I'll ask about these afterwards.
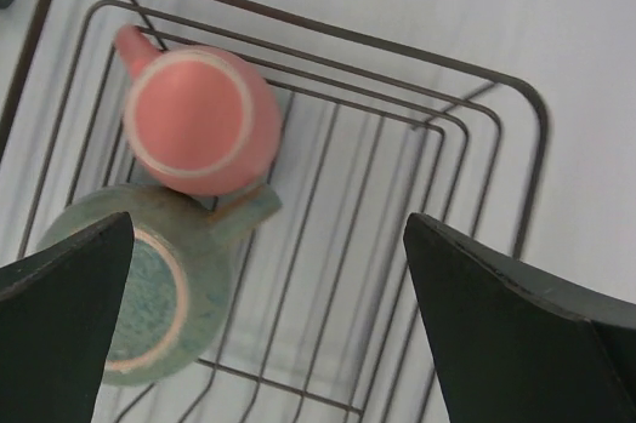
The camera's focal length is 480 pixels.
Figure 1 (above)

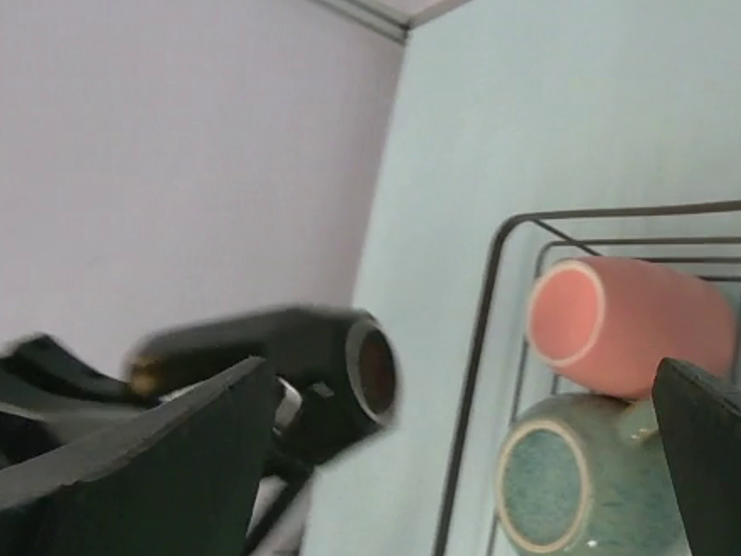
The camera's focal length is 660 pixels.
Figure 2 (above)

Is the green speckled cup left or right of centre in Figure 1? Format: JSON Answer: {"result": "left"}
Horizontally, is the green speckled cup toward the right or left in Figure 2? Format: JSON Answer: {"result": "right"}
